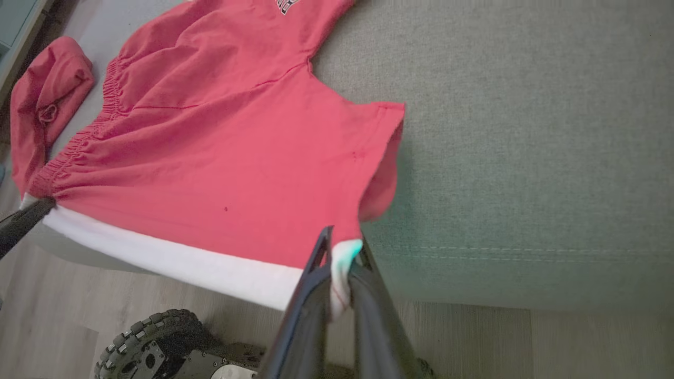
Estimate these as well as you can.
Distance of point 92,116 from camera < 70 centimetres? yes
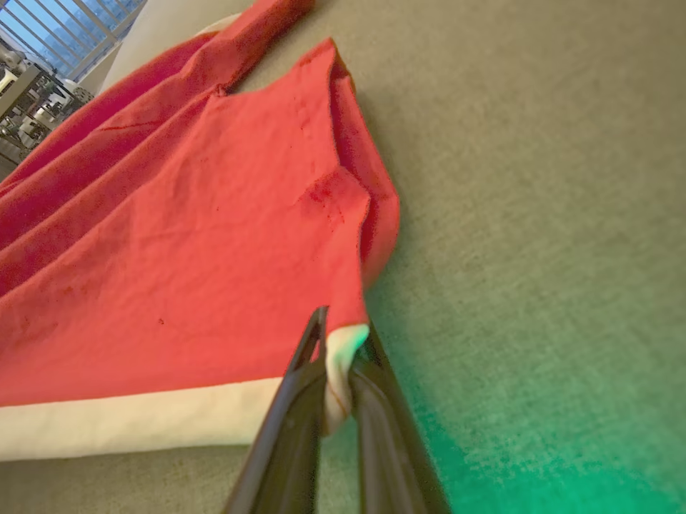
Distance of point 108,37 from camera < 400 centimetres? yes
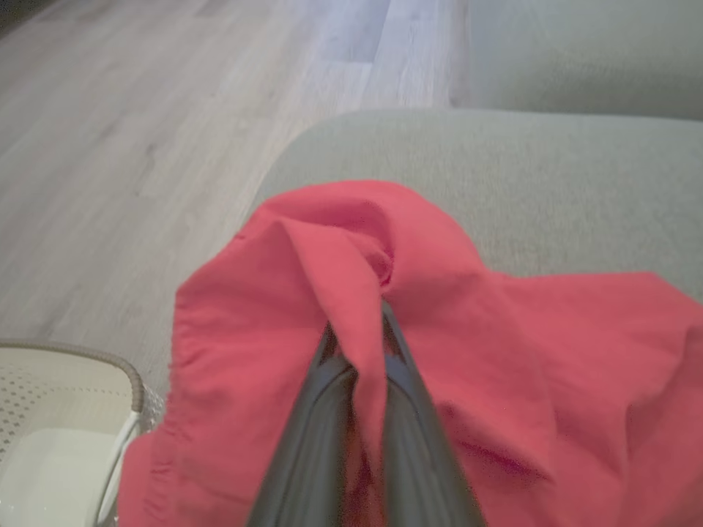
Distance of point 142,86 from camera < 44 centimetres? no
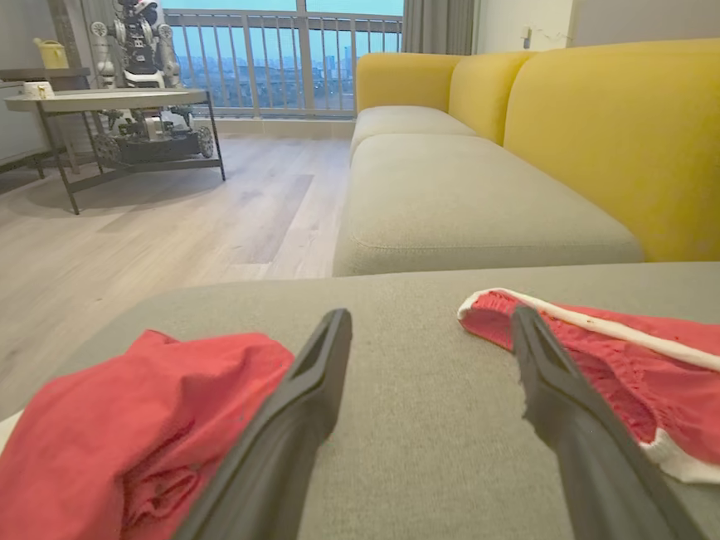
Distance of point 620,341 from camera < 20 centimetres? no
